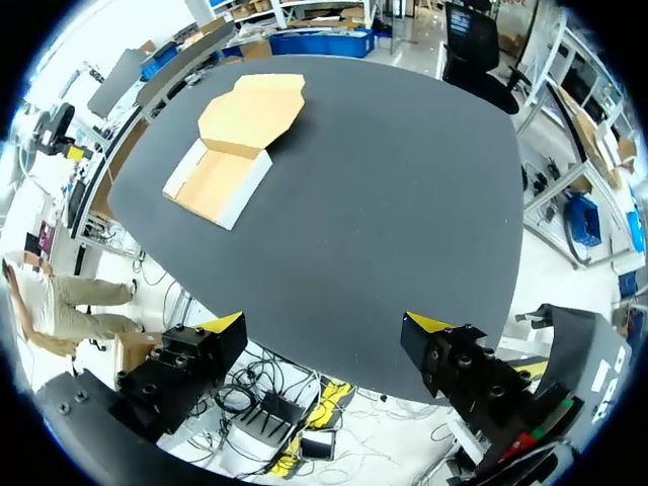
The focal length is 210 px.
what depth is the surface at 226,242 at 323 millimetres
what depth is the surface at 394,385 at 233 millimetres
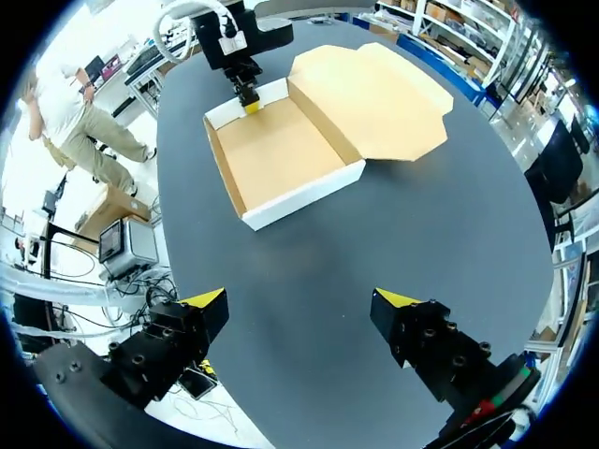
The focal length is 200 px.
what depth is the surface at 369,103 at 203 millimetres
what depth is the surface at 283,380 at 169 millimetres
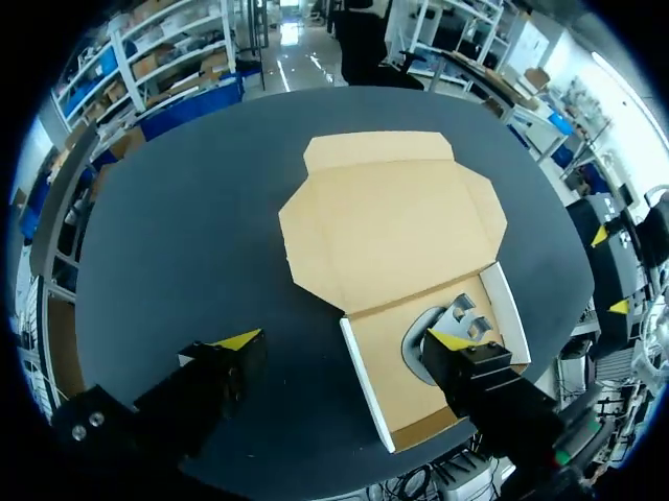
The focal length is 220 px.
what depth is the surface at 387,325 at 225 millimetres
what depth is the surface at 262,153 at 307 millimetres
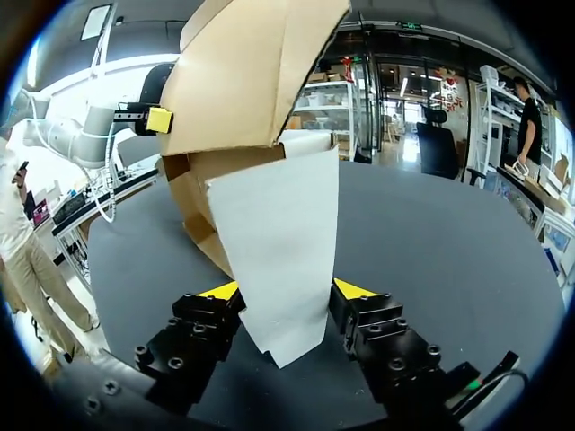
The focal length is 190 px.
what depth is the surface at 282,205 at 64 millimetres
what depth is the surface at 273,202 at 62 millimetres
